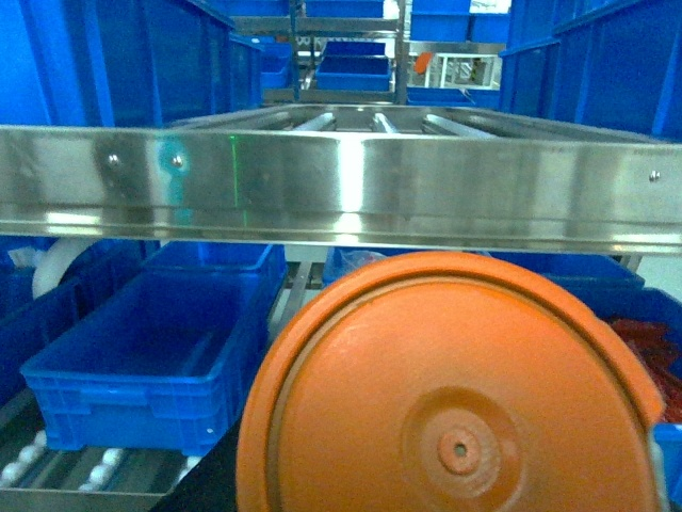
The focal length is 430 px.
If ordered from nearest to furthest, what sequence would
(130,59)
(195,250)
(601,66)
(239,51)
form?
(130,59)
(601,66)
(239,51)
(195,250)

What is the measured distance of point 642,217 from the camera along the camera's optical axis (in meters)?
0.382

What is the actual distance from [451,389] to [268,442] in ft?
0.122

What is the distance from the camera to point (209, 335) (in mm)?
1038

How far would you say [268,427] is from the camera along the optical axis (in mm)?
85

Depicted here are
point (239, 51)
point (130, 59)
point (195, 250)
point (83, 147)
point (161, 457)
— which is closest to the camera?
point (83, 147)

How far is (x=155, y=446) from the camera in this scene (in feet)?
2.304

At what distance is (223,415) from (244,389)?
0.112 meters

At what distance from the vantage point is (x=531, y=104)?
3.047 ft

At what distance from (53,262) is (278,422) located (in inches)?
42.58

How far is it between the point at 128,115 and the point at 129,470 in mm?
575

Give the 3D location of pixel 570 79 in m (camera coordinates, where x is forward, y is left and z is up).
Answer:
(0.698, -0.362, 0.305)

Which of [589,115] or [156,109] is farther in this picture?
[589,115]

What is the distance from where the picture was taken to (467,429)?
0.081m

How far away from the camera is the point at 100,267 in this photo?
1089 millimetres

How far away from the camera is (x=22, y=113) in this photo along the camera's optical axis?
374 mm

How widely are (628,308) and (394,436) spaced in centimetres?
114.6

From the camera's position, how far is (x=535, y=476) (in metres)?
0.080

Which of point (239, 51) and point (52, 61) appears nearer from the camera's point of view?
point (52, 61)

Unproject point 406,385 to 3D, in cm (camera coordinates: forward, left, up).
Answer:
(8.4, -1.1, -2.4)

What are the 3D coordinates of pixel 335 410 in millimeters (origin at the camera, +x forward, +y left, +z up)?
(84, 3, -28)

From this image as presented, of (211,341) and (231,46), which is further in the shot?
(211,341)

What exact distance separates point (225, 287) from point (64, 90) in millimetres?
680
